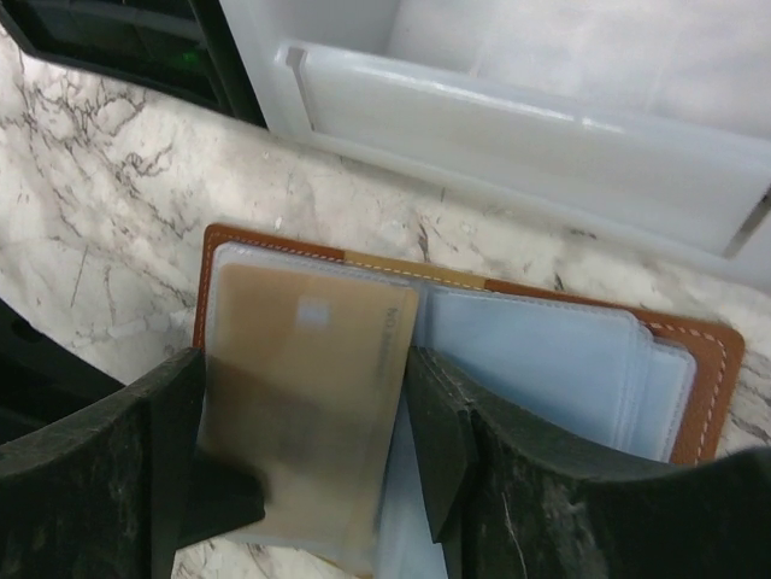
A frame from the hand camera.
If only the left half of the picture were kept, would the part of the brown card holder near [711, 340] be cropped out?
yes
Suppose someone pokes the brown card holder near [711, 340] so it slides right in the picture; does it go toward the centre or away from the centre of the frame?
away from the centre
